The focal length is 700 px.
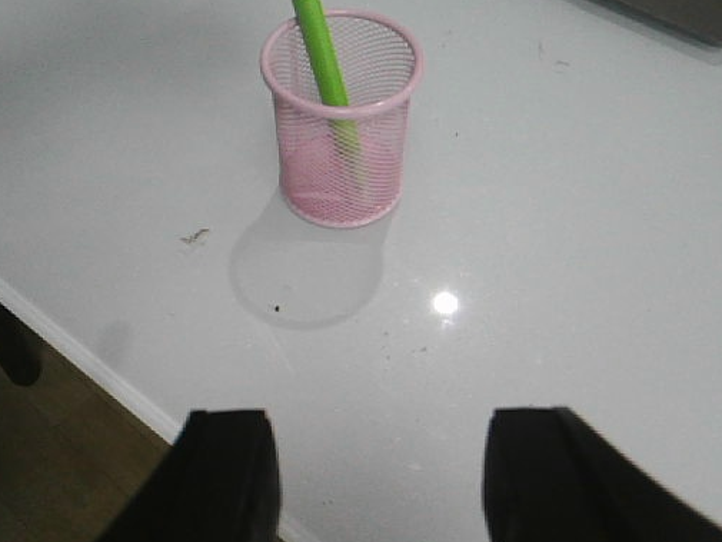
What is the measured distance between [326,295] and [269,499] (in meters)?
0.312

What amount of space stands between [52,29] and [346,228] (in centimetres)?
30.1

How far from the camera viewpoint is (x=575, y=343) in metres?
0.406

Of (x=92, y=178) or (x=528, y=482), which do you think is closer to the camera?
(x=528, y=482)

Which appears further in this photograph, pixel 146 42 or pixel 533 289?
pixel 146 42

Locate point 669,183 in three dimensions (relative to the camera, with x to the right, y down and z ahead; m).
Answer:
(0.209, -0.059, 0.479)

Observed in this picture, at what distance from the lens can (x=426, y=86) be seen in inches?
20.82

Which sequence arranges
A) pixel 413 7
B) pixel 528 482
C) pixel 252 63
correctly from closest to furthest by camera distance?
1. pixel 528 482
2. pixel 252 63
3. pixel 413 7

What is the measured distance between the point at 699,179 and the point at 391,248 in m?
0.221

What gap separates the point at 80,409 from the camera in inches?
48.34

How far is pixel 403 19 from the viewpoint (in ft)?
1.887

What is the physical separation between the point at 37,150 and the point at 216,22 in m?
0.178

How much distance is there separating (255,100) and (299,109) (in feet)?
0.514

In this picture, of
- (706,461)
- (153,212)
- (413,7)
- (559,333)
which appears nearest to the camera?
(706,461)

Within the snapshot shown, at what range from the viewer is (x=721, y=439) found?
0.375 meters

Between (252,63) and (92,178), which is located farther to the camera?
(252,63)

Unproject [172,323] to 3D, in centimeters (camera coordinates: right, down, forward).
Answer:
(-10.9, 3.0, 40.7)

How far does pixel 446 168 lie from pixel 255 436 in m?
0.396

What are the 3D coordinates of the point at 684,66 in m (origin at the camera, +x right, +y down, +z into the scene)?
(0.251, -0.159, 0.549)

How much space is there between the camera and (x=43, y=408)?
4.029 ft

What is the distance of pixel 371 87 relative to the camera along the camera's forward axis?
0.437 metres

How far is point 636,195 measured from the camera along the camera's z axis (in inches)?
18.59

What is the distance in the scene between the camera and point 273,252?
0.437m
